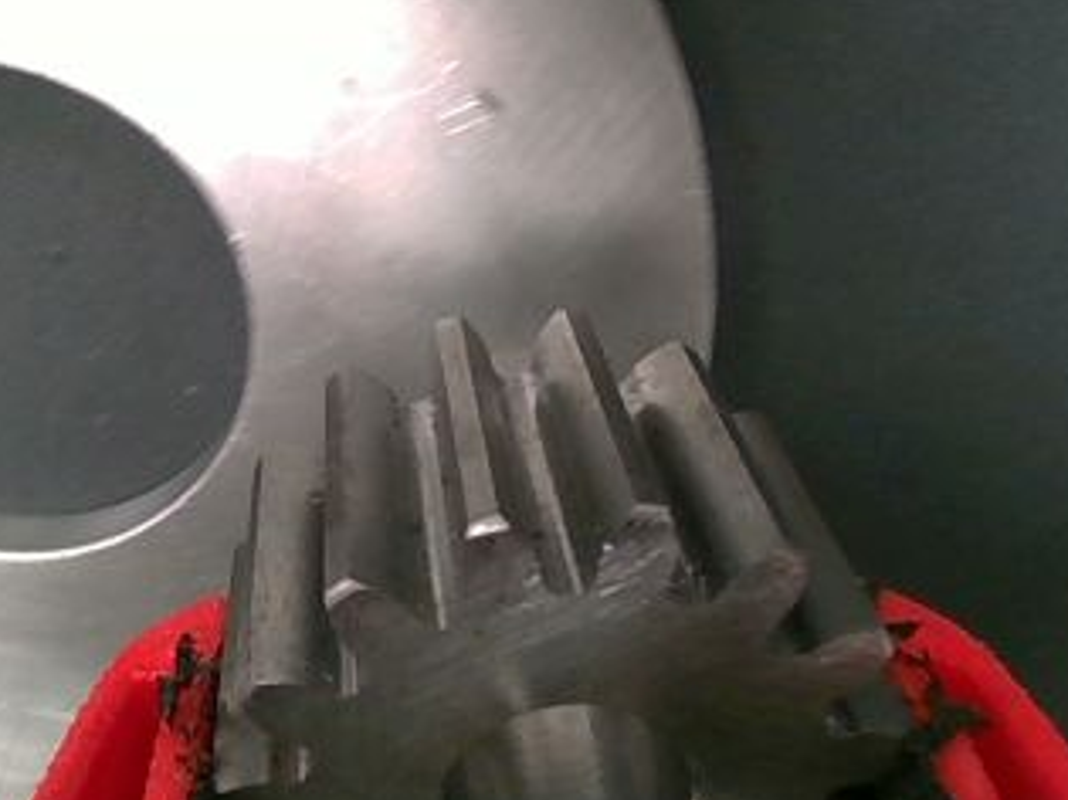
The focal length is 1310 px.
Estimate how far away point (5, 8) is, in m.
0.118
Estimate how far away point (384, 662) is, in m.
0.074
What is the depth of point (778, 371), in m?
0.137
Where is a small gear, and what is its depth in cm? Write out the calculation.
Position in the image: (561, 693)
Edges: (225, 669), (883, 669)
Apparent size = 883 - 225 = 658 px
Real size ≈ 3.9 cm
Depth = focal length × real size / apparent size = 1310 × 3.9 / 658 = 7.8 cm
